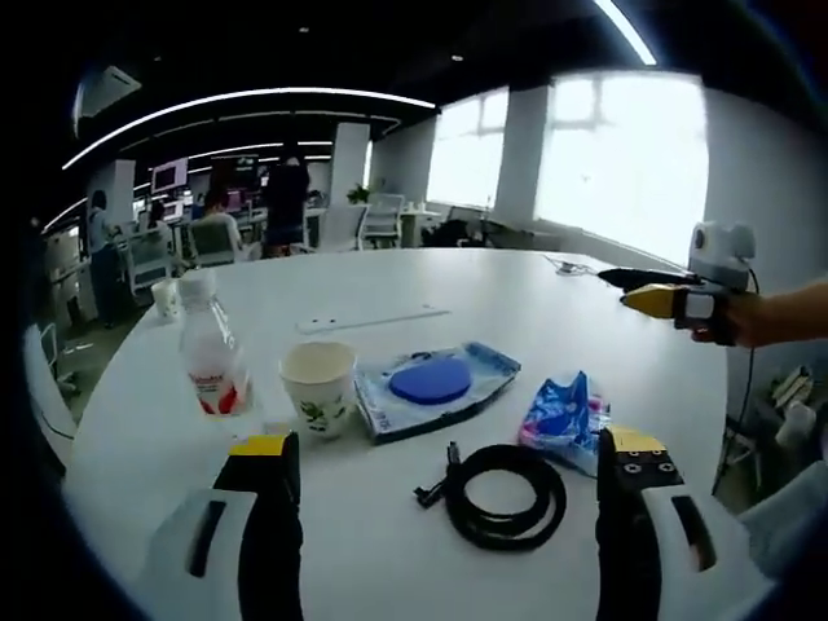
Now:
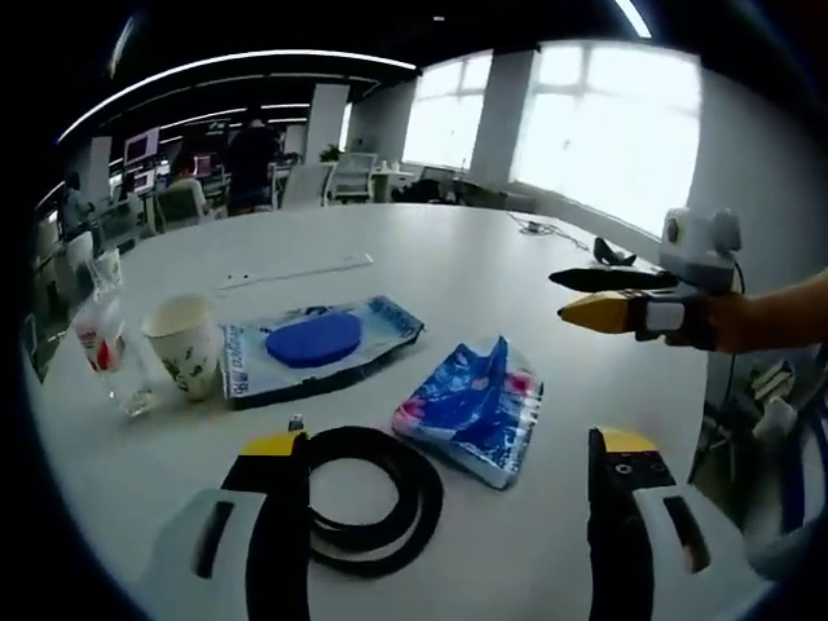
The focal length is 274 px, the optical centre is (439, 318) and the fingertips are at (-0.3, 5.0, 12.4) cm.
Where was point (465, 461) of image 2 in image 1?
[578, 462]
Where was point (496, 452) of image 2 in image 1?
[592, 453]
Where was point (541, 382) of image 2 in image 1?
[608, 403]
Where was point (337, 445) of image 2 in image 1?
[487, 460]
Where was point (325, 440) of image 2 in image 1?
[480, 456]
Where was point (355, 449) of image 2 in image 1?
[498, 463]
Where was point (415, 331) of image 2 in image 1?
[515, 371]
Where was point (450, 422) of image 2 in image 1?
[562, 437]
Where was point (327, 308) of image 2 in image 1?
[431, 354]
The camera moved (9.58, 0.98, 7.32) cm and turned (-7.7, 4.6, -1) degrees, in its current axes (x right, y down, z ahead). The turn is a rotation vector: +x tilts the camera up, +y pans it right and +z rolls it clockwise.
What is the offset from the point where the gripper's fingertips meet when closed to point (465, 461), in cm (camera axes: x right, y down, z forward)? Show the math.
Match in image 1: (578, 462)
Lens distortion: too large to triangulate
Depth by eye: about 17.7 cm
Right of the camera: about 1.8 cm
Down from the camera: about 10.2 cm
Offset = (right, down, depth) - fingertips = (1.8, 10.2, 17.7) - (-0.3, 5.0, 12.4) = (2.1, 5.2, 5.3) cm
Between the fingers? no
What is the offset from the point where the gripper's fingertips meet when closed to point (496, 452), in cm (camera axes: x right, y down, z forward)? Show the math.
Match in image 1: (592, 453)
Lens distortion: too large to triangulate
Depth by eye: about 18.3 cm
Right of the camera: about 4.2 cm
Down from the camera: about 9.9 cm
Offset = (right, down, depth) - fingertips = (4.2, 9.9, 18.3) - (-0.3, 5.0, 12.4) = (4.5, 4.9, 5.9) cm
Between the fingers? no
